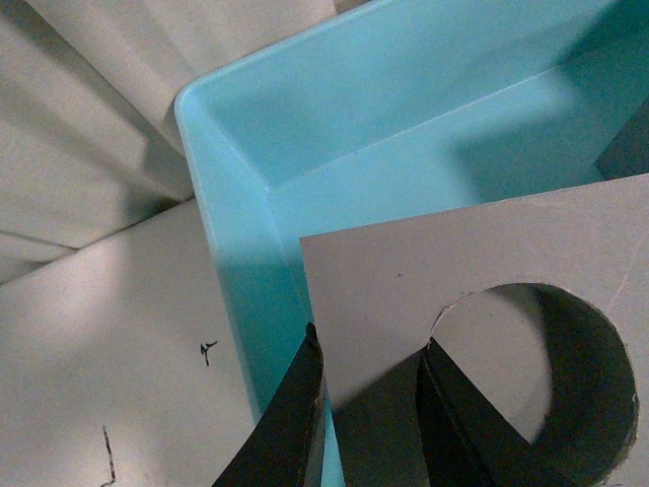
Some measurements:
depth to the spot at pixel 476,247 - 9 centimeters
3D dist the spot at pixel 476,247 to the spot at pixel 399,146 - 20 centimeters
camera depth of the spot at pixel 151,53 - 17 centimeters
spatial distance the spot at pixel 300,199 to the spot at pixel 151,53 - 13 centimeters
